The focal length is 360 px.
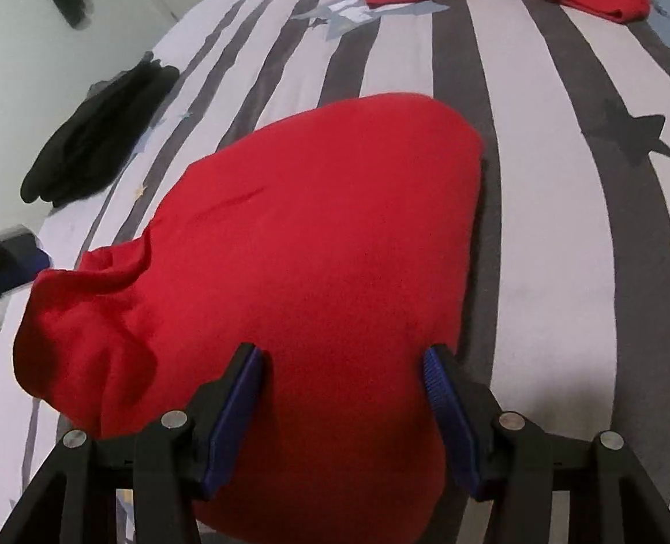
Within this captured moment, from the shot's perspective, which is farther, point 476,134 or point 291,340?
point 476,134

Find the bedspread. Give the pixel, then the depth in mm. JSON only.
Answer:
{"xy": [600, 262], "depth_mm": 138}

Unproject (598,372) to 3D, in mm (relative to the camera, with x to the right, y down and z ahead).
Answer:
(115, 46, 120)

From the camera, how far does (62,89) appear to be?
131.5 centimetres

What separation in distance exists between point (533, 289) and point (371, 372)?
0.297ft

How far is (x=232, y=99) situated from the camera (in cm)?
34.6

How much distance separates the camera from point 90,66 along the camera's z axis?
1.438 meters

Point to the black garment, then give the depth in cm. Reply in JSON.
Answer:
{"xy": [98, 135], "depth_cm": 36.7}

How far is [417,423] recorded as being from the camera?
11.2 centimetres

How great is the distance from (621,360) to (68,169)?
1.830 feet

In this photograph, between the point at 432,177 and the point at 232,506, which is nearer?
the point at 232,506

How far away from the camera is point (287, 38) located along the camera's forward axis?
37.2 cm

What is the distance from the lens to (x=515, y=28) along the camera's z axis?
232 mm

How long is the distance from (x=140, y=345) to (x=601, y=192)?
0.261 m

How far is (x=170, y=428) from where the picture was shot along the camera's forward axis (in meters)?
0.073

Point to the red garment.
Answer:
[294,262]

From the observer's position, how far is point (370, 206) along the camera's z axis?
0.150m

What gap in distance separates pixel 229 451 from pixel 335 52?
1.162ft

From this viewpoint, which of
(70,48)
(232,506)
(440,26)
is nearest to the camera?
(232,506)

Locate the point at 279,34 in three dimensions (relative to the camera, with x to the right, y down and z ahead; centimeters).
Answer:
(-7.5, -31.1, 38.8)
